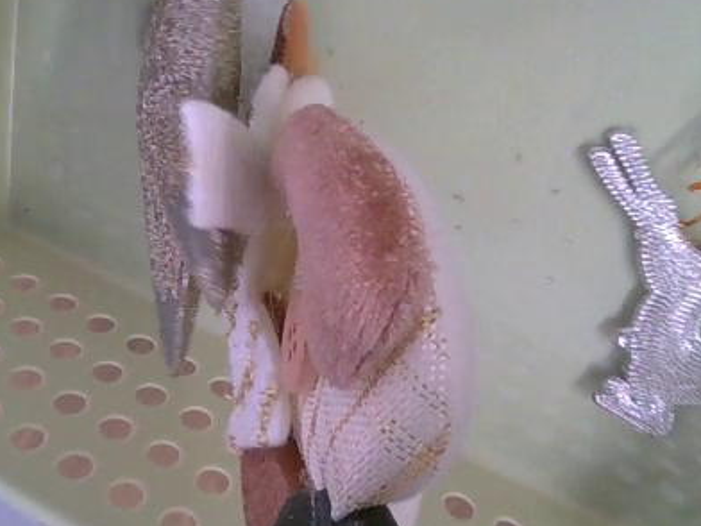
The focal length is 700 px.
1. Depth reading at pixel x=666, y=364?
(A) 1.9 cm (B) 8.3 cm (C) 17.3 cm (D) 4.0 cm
(C)
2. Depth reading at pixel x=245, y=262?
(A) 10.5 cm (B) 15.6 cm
(A)
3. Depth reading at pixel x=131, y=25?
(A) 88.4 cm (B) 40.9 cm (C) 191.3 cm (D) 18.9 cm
(D)
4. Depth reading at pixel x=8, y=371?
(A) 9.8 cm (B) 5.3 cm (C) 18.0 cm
(C)
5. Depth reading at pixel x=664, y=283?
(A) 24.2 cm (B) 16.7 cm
(B)
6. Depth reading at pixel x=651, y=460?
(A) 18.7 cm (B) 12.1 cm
(A)
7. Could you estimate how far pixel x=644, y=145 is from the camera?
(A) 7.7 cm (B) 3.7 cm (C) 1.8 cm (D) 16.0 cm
(D)
